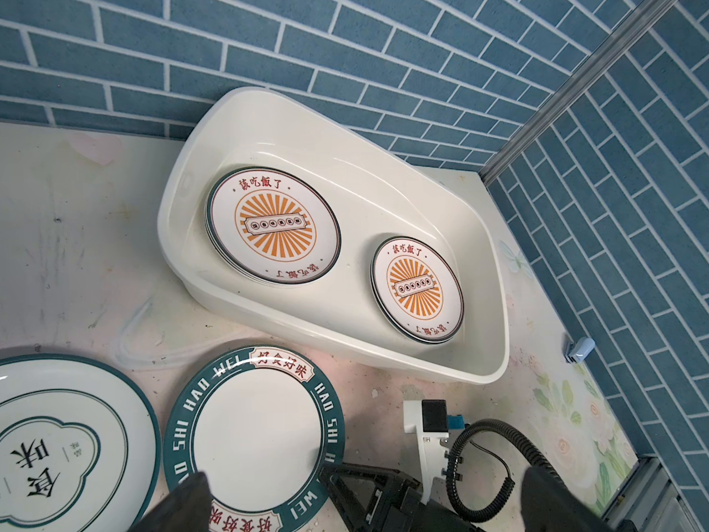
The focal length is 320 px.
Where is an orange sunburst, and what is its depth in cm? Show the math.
Location: (282, 245)
Endpoints: (246, 196), (304, 254)
Span in pixels = sqrt((304 - 246)^2 + (254 - 196)^2) = 82 px
Physical span ≈ 10.8 cm
Distance from the camera = focal length * physical span / span in pixels = 320 * 10.8 / 82 = 42.1 cm
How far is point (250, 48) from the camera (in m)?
0.41
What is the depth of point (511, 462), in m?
0.50
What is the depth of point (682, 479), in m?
0.66
